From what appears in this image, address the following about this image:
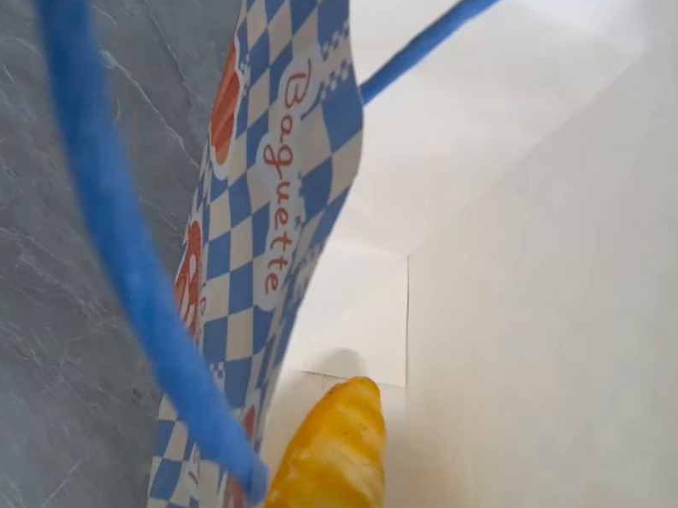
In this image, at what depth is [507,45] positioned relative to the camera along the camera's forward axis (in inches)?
8.83

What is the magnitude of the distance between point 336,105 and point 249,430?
0.051 meters

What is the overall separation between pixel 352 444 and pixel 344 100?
0.733ft

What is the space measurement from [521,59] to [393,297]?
0.670ft

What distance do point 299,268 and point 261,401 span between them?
0.069ft

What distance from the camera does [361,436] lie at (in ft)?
0.956

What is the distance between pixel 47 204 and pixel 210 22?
19.0 cm

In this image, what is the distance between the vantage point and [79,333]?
13.03 inches

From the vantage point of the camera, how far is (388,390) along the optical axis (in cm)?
37.9

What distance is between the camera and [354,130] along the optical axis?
0.088 m

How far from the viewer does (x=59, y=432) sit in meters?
0.309

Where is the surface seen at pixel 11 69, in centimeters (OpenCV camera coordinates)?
(-23.1, -12.1, 37.5)

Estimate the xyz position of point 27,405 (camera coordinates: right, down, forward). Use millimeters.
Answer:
(-183, 83, 307)

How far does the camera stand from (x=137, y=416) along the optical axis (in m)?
0.327

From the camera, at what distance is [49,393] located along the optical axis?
1.029 feet

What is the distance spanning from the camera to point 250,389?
9.6cm

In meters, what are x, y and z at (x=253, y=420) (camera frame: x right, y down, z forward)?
(-0.015, 0.026, 0.092)
